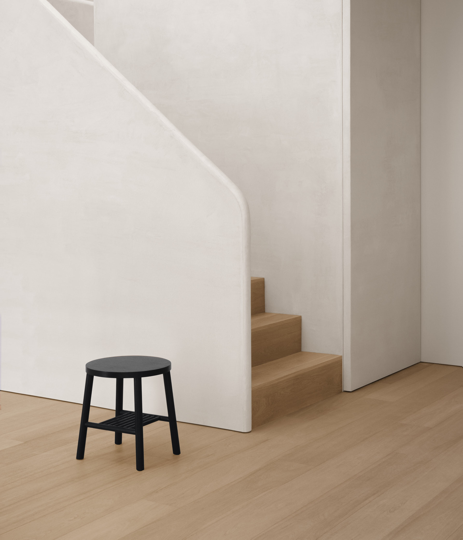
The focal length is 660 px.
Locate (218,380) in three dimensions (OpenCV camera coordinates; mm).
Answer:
(-61, 504, 2996)

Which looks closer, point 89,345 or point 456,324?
point 89,345

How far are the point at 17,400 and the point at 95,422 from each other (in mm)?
721

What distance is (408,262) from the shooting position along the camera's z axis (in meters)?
4.10

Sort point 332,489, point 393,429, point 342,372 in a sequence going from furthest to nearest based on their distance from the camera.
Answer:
point 342,372
point 393,429
point 332,489

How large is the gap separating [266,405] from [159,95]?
2.15 metres

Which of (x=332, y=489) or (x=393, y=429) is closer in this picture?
(x=332, y=489)

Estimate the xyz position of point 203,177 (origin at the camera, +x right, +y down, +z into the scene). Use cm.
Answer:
(-13, -41, 293)

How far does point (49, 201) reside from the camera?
3.46m

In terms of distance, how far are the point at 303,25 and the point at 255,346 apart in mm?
1758

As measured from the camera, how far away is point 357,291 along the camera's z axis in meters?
3.62

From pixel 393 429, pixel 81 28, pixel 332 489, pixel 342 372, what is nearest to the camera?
pixel 332 489

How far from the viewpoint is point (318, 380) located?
3441 millimetres

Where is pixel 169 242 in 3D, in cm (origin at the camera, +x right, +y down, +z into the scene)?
(-29, -13, 309)

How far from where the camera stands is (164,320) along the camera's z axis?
10.3 feet

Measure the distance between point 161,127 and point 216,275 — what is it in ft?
2.43

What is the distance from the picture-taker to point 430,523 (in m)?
2.04

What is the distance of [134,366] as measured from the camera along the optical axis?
2582mm

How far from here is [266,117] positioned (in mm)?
3764

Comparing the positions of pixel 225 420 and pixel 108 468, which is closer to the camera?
pixel 108 468

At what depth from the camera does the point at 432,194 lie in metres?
4.16

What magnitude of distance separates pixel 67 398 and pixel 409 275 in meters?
2.18

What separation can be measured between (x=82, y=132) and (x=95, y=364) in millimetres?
1297
